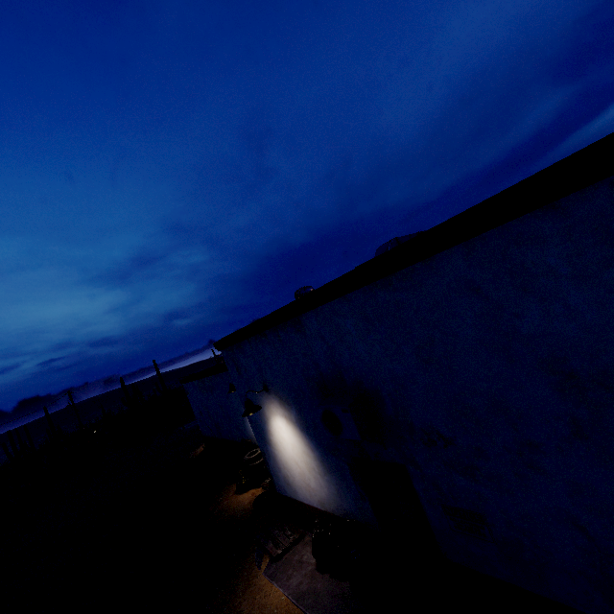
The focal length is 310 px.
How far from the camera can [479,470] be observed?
11.8ft

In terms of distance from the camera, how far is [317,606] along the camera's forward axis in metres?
5.35

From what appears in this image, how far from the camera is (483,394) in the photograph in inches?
131

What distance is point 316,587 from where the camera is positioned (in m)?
5.73

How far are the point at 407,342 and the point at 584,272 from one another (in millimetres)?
1838

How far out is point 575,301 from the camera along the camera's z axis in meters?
2.54

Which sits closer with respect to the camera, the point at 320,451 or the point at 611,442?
the point at 611,442

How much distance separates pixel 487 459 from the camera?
3.49m

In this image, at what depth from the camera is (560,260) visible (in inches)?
99.7

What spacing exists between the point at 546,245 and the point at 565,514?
2686 mm

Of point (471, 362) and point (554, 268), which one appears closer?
point (554, 268)

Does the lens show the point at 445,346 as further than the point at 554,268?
Yes

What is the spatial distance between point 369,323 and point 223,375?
10.0m

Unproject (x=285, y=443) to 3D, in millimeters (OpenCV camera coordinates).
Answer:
(-492, 3114, 6992)

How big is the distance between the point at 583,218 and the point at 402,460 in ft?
12.1

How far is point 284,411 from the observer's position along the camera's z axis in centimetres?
661

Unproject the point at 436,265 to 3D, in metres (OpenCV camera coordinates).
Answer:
(1.39, -0.45, 3.31)

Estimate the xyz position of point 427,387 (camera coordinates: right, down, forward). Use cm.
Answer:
(150, 99, 381)

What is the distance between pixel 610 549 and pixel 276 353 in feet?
16.3

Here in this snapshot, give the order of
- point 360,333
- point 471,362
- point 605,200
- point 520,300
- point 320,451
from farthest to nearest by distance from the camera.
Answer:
point 320,451, point 360,333, point 471,362, point 520,300, point 605,200

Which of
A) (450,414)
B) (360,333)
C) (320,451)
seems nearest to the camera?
(450,414)

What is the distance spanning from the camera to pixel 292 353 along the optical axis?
228 inches

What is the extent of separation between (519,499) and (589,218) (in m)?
2.96
